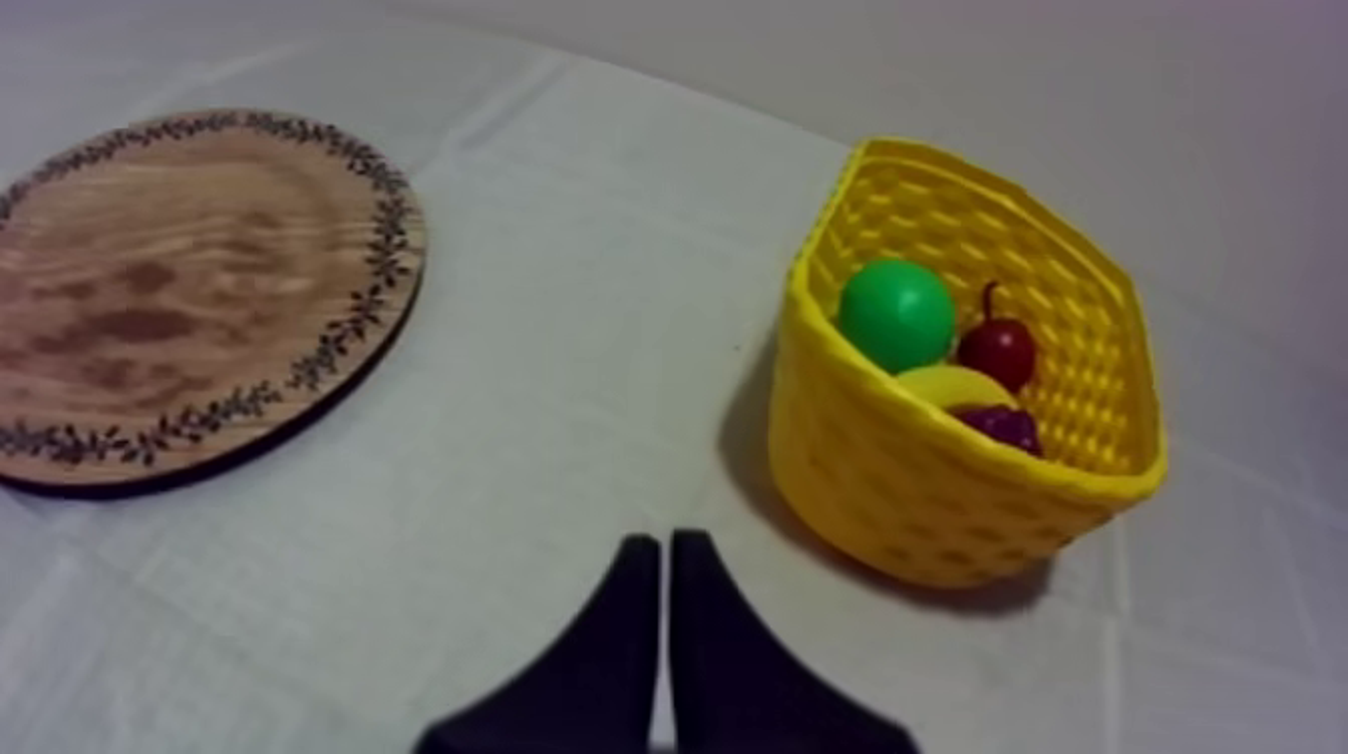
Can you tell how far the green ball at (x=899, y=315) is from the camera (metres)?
About 0.385 meters
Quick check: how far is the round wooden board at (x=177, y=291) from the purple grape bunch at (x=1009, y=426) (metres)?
About 0.417 meters
